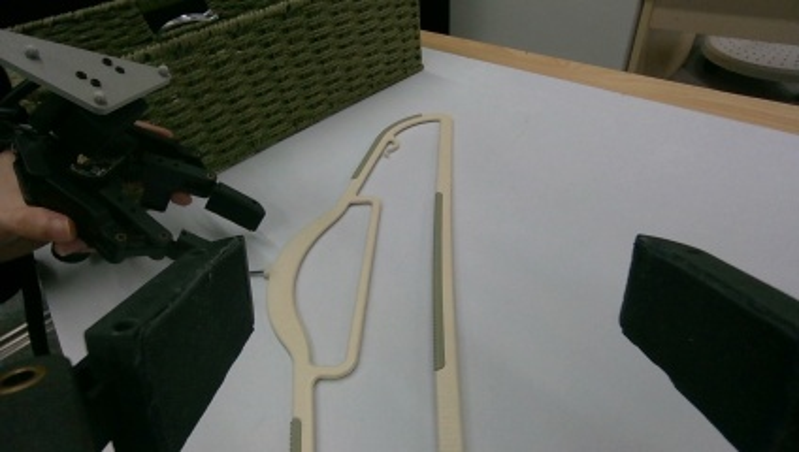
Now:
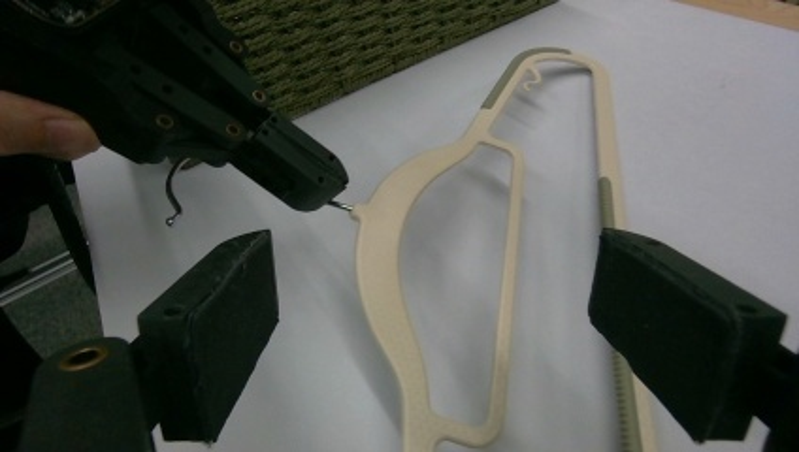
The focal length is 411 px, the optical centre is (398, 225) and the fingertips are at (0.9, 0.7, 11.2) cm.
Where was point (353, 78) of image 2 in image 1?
[262, 138]
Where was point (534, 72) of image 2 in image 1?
[393, 141]
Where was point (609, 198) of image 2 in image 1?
[440, 204]
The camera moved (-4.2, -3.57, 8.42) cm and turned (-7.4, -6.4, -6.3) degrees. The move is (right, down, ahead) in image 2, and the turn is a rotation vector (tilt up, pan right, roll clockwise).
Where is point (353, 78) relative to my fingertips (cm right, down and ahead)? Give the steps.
Match in image 1: (262, 138)
Lens distortion: small
With the camera's turn undone = (262, 138) rotated by (7.4, 6.4, 6.3) degrees = (320, 72)
Disparity in x = 320 - 353 = -33 px
Pixels from centre = 320 - 398 = -78 px
Depth = (focal length × move right - pixels from centre × move ahead) / disparity = (411 × (-4.2) - (-78) × 8.42) / (-33) = (-1726.2 - (-656.76)) / (-33) = -1069.44 / (-33) = 32.4 cm
Right of the camera = (x - centre x) × depth / focal length = (353 - 398) × 32.4 / 411 = -3.5 cm
Down from the camera = (y - centre y) × depth / focal length = (78 - 225) × 32.4 / 411 = -11.6 cm
Offset = (right, down, depth) - fingertips = (-3.5, -11.6, 32.4) - (0.9, 0.7, 11.2) = (-4.4, -12.3, 21.2) cm
Between the fingers? no
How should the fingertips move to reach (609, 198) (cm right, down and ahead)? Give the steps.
Match in image 1: (440, 204)
Lens distortion: small
With the camera's turn undone = (440, 204) rotated by (7.4, 6.4, 6.3) degrees = (493, 157)
Disparity in x = 493 - 609 = -116 px
Pixels from centre = 493 - 398 = 95 px
Depth = (focal length × move right - pixels from centre × move ahead) / disparity = (411 × (-4.2) - 95 × 8.42) / (-116) = (-1726.2 - 799.9) / (-116) = -2526.1 / (-116) = 21.8 cm
Right of the camera = (x - centre x) × depth / focal length = (609 - 398) × 21.8 / 411 = 11.2 cm
Down from the camera = (y - centre y) × depth / focal length = (198 - 225) × 21.8 / 411 = -1.4 cm
Offset = (right, down, depth) - fingertips = (11.2, -1.4, 21.8) - (0.9, 0.7, 11.2) = (10.3, -2.1, 10.6) cm
Between the fingers? no
